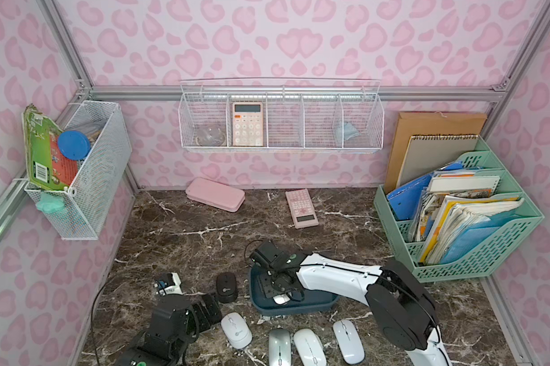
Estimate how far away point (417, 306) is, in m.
0.56
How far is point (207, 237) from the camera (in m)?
1.09
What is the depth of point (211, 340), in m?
0.88
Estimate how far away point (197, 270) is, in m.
1.01
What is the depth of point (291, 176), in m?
1.24
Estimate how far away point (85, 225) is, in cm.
78.1
